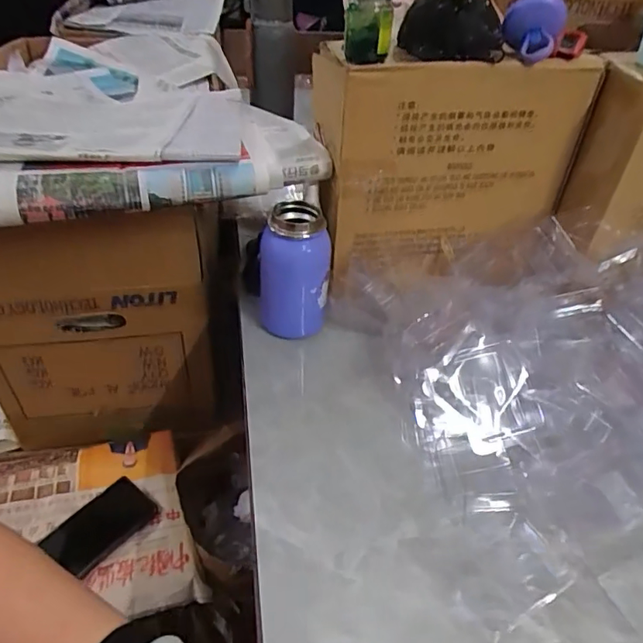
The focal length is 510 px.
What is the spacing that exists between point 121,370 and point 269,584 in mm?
482

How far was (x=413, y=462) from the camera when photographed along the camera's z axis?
1.529 ft

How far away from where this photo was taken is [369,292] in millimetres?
596

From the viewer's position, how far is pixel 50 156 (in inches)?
19.70

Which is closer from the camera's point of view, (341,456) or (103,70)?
(341,456)

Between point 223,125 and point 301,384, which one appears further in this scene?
point 223,125

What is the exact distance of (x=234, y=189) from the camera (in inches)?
21.07

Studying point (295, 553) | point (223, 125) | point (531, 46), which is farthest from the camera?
point (223, 125)

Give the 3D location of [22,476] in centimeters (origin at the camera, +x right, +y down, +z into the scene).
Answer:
(-42.6, 22.1, 72.6)

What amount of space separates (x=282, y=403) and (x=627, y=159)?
0.438 meters

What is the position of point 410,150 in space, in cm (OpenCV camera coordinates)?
(9.6, -18.2, 54.4)

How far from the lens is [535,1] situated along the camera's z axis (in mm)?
498

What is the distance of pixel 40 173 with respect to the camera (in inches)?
19.03

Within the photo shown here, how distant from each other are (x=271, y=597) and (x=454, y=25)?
0.514 metres

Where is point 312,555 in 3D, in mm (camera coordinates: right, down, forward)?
(-7, 182, 396)

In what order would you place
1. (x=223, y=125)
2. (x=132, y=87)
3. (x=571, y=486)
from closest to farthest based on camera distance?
(x=571, y=486), (x=223, y=125), (x=132, y=87)

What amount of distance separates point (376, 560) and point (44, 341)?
0.549m

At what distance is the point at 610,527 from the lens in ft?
1.347

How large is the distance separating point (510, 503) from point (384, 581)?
0.128 meters

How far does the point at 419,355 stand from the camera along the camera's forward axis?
0.534m

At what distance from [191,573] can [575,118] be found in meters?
0.710

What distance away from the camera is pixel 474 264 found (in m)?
0.636

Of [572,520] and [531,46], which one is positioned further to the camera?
[531,46]
